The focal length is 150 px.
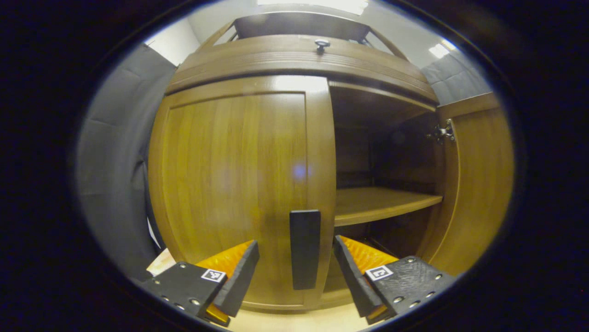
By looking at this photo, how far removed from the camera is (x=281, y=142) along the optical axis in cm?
17.5

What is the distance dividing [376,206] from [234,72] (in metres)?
0.36

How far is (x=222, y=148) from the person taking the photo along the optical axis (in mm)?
171

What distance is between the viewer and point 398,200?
9.92 inches

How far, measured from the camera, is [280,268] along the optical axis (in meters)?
0.17

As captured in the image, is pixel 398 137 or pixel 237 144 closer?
pixel 237 144

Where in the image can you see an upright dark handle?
[304, 249]

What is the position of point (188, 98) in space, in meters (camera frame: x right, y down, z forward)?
(-0.168, -0.125, 0.165)

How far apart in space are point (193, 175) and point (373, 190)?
0.47m

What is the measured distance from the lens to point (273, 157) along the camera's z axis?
0.17m

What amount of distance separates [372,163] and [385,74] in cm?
42.4

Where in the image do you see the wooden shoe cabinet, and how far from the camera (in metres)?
(294, 60), 0.178 metres

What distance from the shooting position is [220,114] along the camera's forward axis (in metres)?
0.17

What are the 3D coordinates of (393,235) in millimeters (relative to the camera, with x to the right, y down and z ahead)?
(348, 268, 378)

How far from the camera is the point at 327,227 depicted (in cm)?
17.5

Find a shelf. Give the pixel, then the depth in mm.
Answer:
(382,203), 255 mm

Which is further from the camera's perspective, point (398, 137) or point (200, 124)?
point (398, 137)

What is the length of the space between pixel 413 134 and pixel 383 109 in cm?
14.1

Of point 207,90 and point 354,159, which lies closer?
point 207,90

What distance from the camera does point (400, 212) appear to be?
0.20 metres
